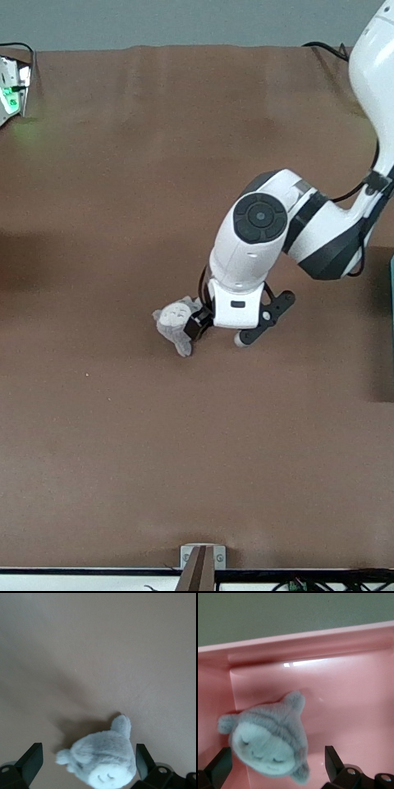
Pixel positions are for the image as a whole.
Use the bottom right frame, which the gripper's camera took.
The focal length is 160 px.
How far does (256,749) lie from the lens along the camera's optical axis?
14.5cm

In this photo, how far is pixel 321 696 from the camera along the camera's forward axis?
0.213 metres

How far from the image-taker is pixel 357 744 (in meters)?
0.223

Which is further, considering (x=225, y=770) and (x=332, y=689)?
(x=332, y=689)

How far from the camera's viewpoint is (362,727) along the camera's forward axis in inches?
8.61

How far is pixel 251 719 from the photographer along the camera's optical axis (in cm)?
14.9

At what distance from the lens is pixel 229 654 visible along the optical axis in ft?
0.439

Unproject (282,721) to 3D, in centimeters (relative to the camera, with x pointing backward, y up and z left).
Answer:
(-15.7, -3.1, 1.3)

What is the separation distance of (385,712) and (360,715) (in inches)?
1.30

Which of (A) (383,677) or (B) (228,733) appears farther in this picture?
(A) (383,677)

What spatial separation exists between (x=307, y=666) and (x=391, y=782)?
14.7 centimetres

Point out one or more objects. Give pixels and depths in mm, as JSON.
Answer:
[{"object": "pink bin", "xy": [280, 638], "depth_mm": 108}, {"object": "plush", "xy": [268, 744], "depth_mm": 144}]

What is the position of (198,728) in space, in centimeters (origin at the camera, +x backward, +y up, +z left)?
(-14.3, -3.5, 9.1)

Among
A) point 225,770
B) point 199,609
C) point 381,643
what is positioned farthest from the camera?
point 199,609

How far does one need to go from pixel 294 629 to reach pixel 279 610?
2.9cm

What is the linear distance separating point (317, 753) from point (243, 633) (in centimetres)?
19.2

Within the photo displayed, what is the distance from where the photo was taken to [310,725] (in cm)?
21.9

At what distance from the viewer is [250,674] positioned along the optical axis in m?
0.209
